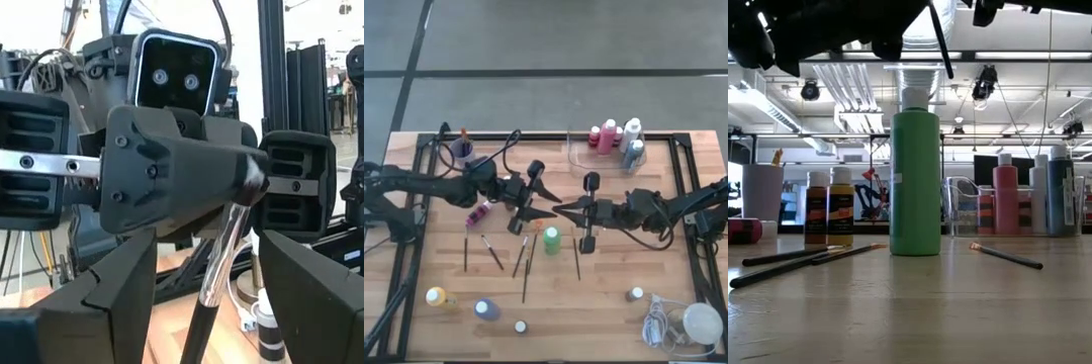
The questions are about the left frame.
**I want to touch the thin dark paintbrush near (218,272). How should I move, in my own frame (centimetres)? No need to be exact.**
right by 0, down by 1, back by 0

